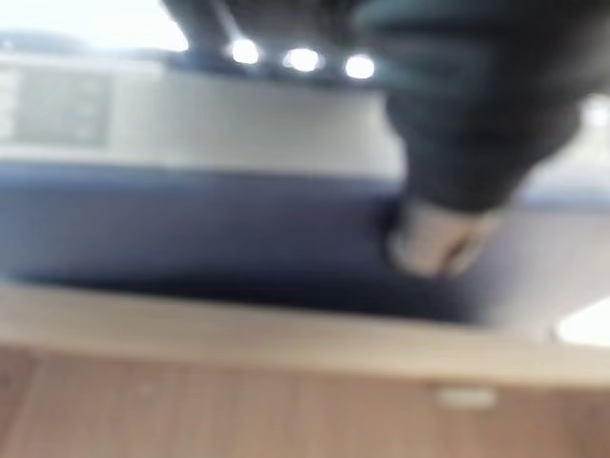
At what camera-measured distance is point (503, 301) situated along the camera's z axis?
0.330m

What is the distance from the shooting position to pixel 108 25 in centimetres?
24.0

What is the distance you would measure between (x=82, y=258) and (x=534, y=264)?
437 mm

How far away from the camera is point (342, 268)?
30.1 cm

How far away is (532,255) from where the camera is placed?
0.275 metres

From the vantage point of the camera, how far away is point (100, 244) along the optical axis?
0.283 metres

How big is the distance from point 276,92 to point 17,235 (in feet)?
0.888

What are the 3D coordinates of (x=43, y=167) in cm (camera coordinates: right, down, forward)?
(-20.7, -6.1, 23.0)

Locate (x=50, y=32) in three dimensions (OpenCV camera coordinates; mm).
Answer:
(-204, -167, 230)

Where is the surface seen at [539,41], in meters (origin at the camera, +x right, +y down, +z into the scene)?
(0.072, -0.064, 0.093)

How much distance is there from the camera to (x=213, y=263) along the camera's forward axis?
30.0 cm

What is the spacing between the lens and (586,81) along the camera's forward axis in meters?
0.106

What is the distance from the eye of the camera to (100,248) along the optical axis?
0.287m

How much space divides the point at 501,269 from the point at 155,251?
33.5 cm

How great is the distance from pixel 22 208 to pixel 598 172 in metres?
0.470

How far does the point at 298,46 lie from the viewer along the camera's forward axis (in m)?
0.152
